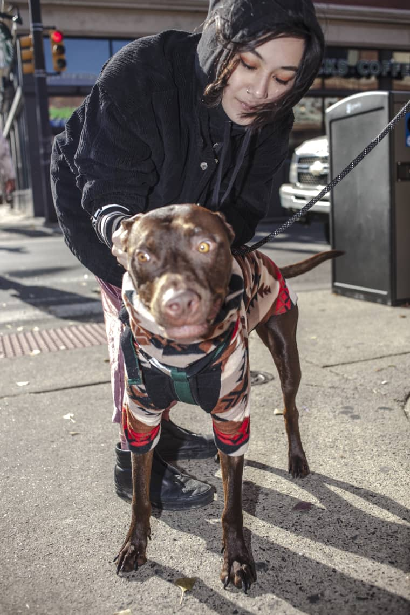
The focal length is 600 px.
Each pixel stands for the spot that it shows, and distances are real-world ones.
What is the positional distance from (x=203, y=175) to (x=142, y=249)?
84cm

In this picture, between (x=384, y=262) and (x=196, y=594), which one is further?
(x=384, y=262)

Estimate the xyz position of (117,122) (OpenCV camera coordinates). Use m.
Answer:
(-0.32, -0.68, 2.21)

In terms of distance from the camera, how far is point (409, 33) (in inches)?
758

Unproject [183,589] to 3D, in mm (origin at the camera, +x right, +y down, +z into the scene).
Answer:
(-74, 957, 2039)

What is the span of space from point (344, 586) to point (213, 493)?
774mm

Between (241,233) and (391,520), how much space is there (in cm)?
131

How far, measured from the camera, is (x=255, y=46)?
1.94 meters

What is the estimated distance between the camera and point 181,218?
1.67 meters

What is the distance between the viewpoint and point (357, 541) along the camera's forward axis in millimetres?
2260

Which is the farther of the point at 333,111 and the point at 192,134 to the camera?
the point at 333,111

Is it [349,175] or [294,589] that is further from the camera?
[349,175]

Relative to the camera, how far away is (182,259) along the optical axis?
63.9 inches

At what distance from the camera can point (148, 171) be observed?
7.56 feet

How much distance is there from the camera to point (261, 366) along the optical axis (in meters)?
4.27

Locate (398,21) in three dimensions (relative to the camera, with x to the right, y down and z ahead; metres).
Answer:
(6.06, -8.94, 18.84)

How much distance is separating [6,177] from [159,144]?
929cm

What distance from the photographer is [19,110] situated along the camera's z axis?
2141 centimetres

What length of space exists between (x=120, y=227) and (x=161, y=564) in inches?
48.4

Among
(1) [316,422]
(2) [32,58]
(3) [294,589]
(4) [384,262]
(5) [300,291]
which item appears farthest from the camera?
(2) [32,58]

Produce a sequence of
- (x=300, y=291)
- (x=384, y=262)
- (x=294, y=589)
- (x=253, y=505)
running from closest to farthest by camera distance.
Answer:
(x=294, y=589)
(x=253, y=505)
(x=384, y=262)
(x=300, y=291)

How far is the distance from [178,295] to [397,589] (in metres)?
1.26

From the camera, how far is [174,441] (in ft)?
9.98
